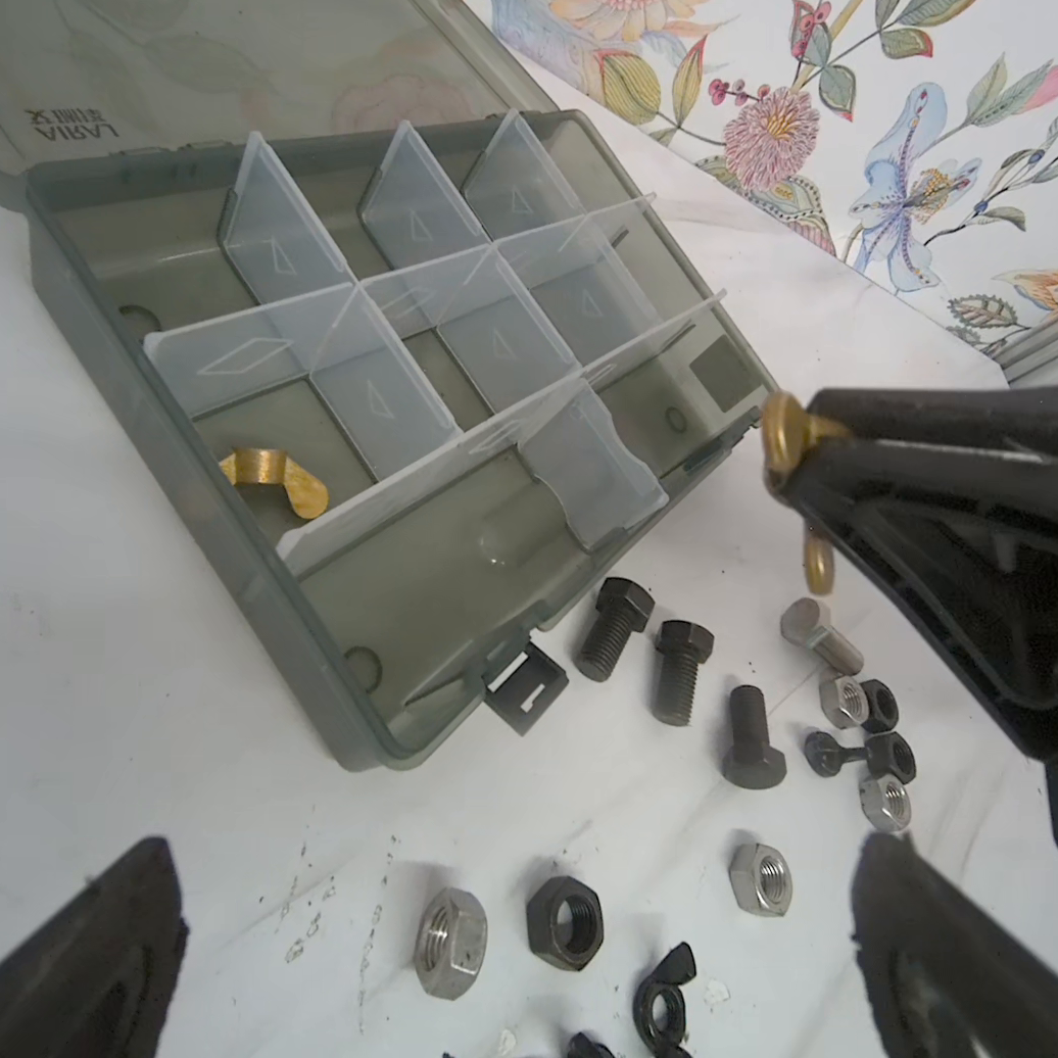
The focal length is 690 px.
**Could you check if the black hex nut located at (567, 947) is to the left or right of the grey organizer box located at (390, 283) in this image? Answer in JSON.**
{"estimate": "right"}

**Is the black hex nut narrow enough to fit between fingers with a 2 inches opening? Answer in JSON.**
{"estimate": true}

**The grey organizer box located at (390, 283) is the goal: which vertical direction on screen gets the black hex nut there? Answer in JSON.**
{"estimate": "up"}

